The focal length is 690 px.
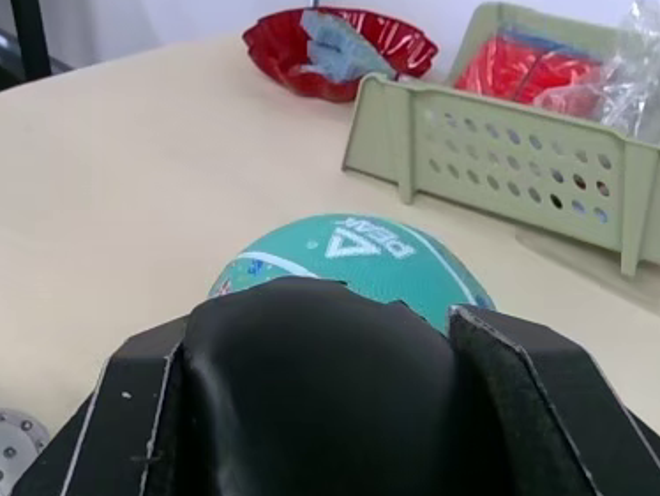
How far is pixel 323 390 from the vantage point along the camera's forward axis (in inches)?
2.91

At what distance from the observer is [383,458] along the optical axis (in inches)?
2.78

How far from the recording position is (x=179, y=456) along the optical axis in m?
0.07

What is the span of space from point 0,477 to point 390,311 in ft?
0.95

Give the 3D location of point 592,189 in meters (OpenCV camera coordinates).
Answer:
(0.211, -0.046, 0.583)

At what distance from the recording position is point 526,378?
74 mm

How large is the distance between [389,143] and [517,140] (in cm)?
11.8

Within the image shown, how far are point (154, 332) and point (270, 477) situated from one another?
0.088 ft

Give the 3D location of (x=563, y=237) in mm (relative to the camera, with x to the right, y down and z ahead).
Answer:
(204, -8, 628)

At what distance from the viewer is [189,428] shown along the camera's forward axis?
0.07 m

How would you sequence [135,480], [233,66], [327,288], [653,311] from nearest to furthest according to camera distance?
[135,480]
[327,288]
[653,311]
[233,66]

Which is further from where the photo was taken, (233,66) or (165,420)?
(233,66)

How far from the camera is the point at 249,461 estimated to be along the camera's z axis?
2.69 inches

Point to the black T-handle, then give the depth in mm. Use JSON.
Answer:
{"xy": [323, 472], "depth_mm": 69}

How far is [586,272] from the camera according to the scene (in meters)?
0.60

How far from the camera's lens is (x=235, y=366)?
0.07 meters

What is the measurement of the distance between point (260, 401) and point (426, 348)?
0.02m

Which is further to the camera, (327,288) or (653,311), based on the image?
(653,311)
